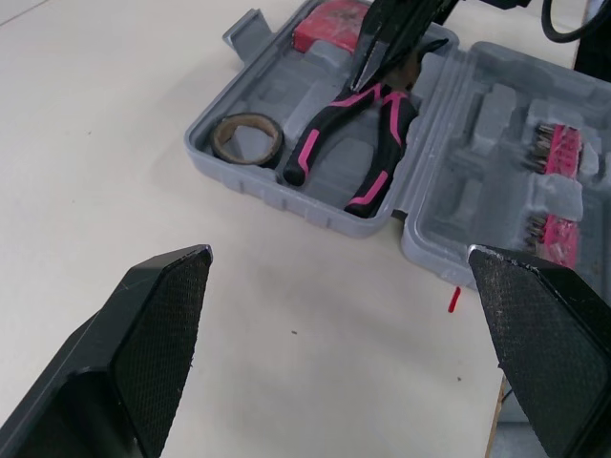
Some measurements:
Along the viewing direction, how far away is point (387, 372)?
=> Approx. 16.7 centimetres.
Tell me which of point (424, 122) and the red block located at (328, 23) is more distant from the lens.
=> The red block located at (328, 23).
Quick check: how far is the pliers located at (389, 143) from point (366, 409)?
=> Approx. 14.3 centimetres.
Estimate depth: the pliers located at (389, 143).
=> Approx. 22.0 centimetres.
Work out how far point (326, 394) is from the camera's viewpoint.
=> Approx. 16.0 centimetres.
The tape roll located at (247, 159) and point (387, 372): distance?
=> Approx. 13.2 centimetres.
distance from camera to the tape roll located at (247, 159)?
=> Approx. 21.3 centimetres.
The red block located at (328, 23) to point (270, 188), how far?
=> Approx. 15.7 centimetres.
